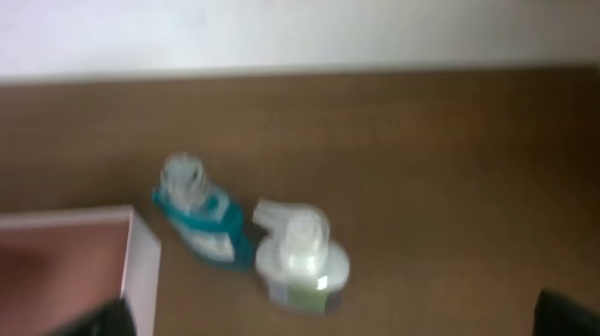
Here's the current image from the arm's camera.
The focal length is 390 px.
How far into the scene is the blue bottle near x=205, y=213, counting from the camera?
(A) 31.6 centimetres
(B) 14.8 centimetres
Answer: (A) 31.6 centimetres
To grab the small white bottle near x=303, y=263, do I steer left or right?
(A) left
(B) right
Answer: (A) left
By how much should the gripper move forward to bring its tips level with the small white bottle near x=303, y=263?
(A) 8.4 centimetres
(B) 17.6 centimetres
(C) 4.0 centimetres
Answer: (B) 17.6 centimetres
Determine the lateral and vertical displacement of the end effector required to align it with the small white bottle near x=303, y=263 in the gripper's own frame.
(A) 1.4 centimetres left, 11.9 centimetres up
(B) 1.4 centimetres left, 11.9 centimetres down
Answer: (B) 1.4 centimetres left, 11.9 centimetres down
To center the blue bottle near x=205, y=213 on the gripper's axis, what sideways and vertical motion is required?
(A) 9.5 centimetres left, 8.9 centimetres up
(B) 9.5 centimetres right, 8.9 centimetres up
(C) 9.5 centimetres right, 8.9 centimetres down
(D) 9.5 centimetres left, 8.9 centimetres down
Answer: (D) 9.5 centimetres left, 8.9 centimetres down
